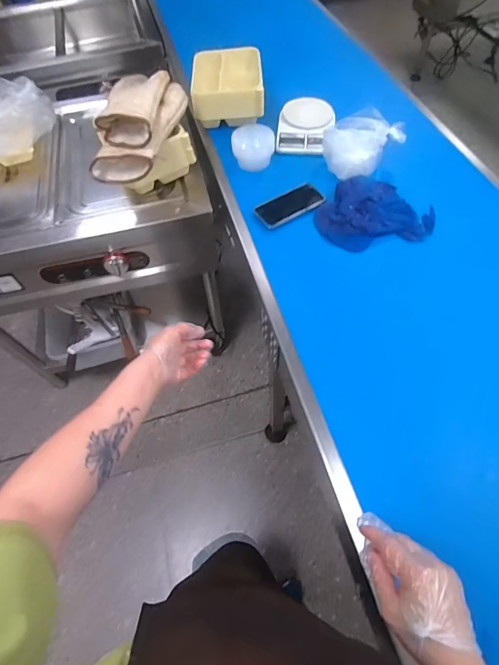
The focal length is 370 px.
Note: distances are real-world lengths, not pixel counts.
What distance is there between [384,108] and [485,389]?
2.703 ft

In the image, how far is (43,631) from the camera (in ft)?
0.825

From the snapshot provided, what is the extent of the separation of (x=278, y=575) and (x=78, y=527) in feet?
2.187

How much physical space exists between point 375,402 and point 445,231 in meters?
0.394

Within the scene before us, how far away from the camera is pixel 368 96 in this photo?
109.0 centimetres

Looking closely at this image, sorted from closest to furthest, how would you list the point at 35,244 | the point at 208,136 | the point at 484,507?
the point at 484,507
the point at 35,244
the point at 208,136

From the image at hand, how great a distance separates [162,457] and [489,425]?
1054 millimetres

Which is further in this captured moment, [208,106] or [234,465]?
[234,465]

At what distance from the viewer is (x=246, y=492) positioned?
4.153 feet

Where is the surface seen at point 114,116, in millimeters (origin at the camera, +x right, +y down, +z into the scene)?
(-277, -445, 768)

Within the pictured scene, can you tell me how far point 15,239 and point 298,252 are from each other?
0.692 metres

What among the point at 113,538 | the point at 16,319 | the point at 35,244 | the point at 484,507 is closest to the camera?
the point at 484,507

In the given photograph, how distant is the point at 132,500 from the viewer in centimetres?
128.5

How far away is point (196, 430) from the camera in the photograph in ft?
4.533

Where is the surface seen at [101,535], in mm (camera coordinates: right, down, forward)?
(-491, 673, 1233)

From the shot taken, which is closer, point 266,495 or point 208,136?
point 208,136

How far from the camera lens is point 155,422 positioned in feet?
4.593

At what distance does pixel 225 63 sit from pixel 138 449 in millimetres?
1253

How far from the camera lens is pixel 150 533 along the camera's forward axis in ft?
4.069

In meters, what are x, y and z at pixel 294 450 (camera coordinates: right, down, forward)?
(0.155, 0.406, 1.279)

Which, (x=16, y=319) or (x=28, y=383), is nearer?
(x=28, y=383)

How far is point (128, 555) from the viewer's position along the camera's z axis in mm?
1209

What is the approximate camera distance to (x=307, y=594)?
1099 mm
